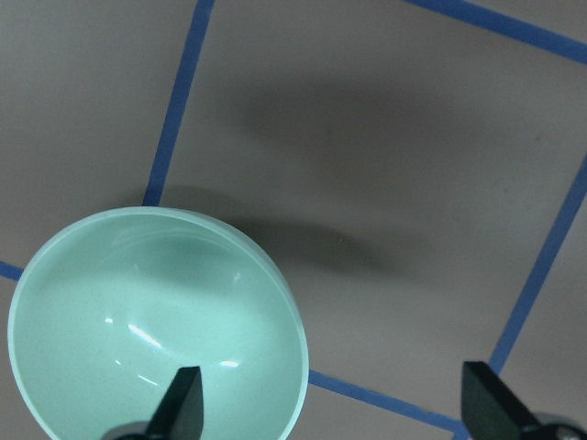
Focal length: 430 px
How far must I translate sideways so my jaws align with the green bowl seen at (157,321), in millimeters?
My estimate is 99mm to the left.

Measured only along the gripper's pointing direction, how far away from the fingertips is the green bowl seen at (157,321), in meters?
Looks like 0.100m.

